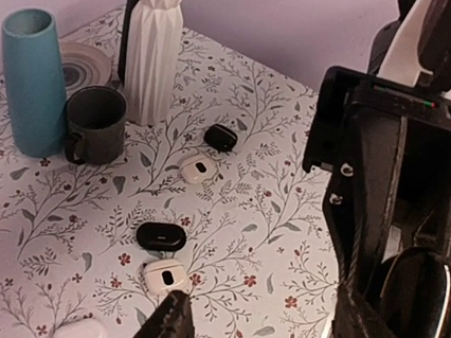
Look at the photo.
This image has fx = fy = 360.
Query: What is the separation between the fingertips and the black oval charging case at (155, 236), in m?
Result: 0.384 metres.
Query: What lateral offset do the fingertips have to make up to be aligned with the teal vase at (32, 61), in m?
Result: 0.281 metres left.
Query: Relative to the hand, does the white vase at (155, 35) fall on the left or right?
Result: Left.
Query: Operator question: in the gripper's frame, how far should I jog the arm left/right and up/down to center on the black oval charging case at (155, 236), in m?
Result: 0.141 metres left and 0.234 metres down.
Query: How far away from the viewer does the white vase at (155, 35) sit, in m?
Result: 0.476 metres.
